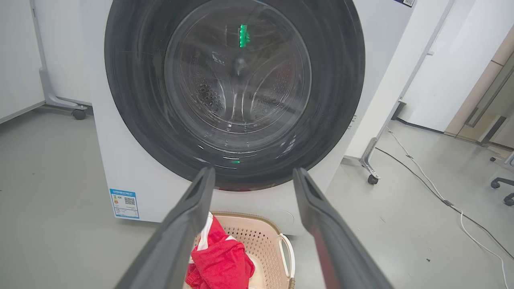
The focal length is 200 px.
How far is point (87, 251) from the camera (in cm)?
44.8
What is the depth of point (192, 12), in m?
0.306
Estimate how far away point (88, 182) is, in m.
0.619
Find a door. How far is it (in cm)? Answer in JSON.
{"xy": [234, 88], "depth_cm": 40.1}
